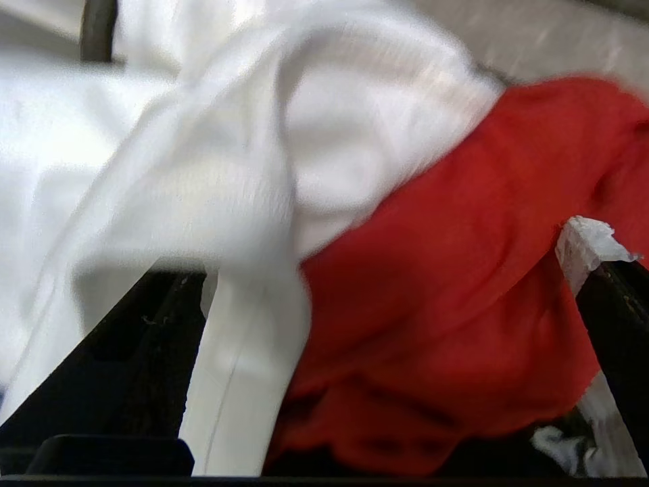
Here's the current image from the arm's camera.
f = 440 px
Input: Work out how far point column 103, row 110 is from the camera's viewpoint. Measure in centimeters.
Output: 14.4cm
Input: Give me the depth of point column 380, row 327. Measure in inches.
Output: 4.9in
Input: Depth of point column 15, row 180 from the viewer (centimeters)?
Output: 13.9cm
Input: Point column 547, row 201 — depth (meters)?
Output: 0.134m
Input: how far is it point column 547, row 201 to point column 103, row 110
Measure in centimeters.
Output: 14.4cm
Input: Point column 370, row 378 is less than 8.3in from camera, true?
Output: yes
